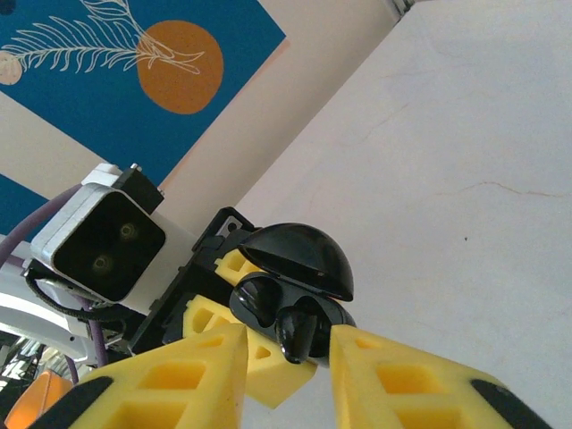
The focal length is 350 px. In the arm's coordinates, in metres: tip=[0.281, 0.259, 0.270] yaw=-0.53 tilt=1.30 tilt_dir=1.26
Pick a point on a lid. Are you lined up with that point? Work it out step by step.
Lid: pixel (297, 252)
Where the gripper would land if lowered straight down: (310, 352)
Error right in the picture ≈ 0.003 m
Error up in the picture ≈ 0.029 m
Picture right, in the arm's axes = (cos(yaw), sin(yaw)) = (cos(-0.53), sin(-0.53)) = (0.863, -0.506)
Picture up, in the arm's axes = (-sin(yaw), cos(yaw)) = (0.506, 0.863)
Move = error right × picture right + error up × picture up = 0.003 × (0.863, -0.506) + 0.029 × (0.506, 0.863) = (0.017, 0.024) m
Goal = tip + move = (0.281, 0.259) + (0.017, 0.024) = (0.298, 0.283) m
Length of the move = √(0.017² + 0.024²) = 0.029 m
Lined up (within 0.02 m)? 0.029 ≥ 0.02, so no
